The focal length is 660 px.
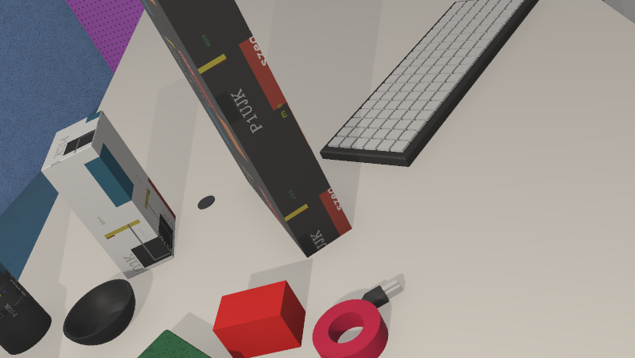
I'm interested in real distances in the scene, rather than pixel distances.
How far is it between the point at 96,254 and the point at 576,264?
598 mm

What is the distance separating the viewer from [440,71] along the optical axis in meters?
0.832

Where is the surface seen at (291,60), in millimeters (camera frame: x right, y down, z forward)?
(-44, -199, 1108)

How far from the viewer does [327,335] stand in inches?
21.57

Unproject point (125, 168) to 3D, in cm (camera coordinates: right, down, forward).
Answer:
(-22.0, -1.2, 75.3)

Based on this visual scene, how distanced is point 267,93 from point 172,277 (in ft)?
0.898

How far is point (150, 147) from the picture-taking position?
106.7 cm

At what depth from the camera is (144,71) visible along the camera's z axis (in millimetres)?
1401

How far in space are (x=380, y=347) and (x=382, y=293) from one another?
0.054 meters

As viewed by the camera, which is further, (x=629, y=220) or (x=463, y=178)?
(x=463, y=178)

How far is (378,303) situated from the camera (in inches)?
22.49

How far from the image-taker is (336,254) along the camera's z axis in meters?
0.657

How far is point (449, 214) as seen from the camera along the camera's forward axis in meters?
0.635

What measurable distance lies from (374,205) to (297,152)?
12.0cm

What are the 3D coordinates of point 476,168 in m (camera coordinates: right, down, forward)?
(0.162, -0.010, 0.673)

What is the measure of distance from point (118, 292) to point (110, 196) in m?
0.109

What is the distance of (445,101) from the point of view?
2.536ft

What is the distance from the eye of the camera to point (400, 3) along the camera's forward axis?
110.6 centimetres

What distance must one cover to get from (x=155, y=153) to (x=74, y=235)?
184 mm

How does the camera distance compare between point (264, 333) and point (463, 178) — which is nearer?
point (264, 333)
